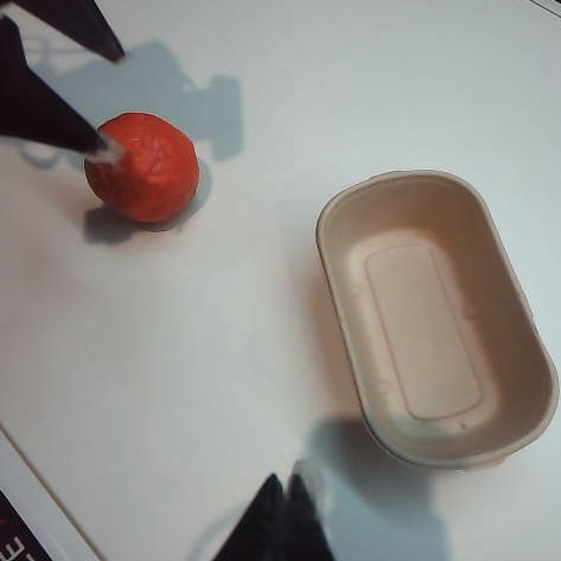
**Question:** Should the TCP slide left or right to align with the orange?
**Answer:** left

**Question:** How far in front of the end effector tip, along its axis, is the orange in meters? Just the number.
**Answer:** 0.272

